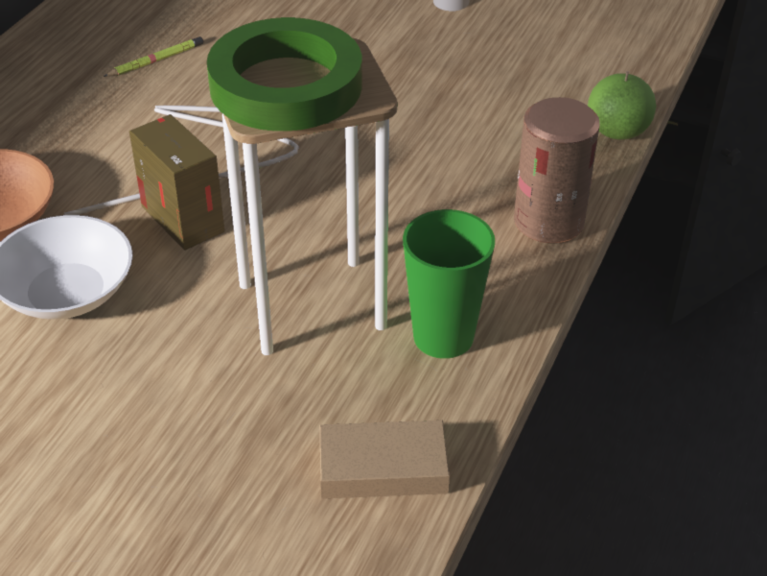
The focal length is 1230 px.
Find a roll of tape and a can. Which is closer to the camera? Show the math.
Roll of tape: pixel (289, 102), depth ≈ 86.0 cm
Can: pixel (555, 169), depth ≈ 107.4 cm
Depths: 86.0 < 107.4
Closer: roll of tape
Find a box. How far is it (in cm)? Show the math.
Pixel: (383, 459)
Opposite edges: (320, 461), (446, 456)
Span in the image = √((446 - 320)² + (461 - 456)²) = 126 px
Real span ≈ 9.4 cm
Depth = focal length × real span / span in the image = 1230 × 9.4 / 126 = 91.8 cm
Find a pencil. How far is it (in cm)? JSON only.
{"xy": [155, 57], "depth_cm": 134.7}
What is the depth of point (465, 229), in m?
1.00
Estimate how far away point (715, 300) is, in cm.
219.2
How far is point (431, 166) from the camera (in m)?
1.22
